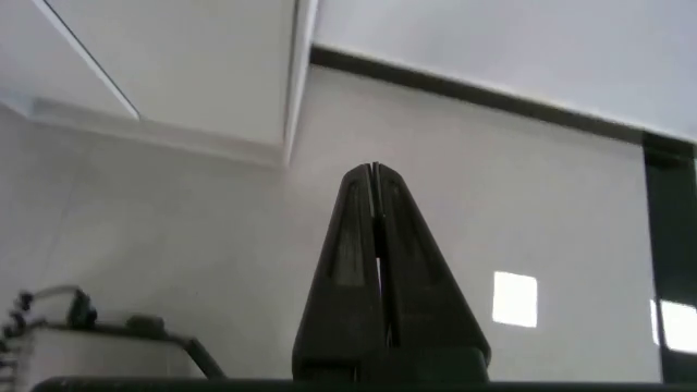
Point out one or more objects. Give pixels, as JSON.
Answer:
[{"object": "pale floor", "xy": [523, 196]}, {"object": "dark baseboard", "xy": [490, 96]}]

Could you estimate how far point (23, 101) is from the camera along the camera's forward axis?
73.9 cm

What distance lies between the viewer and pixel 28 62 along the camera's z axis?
0.559 metres

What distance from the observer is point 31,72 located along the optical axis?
1.928ft
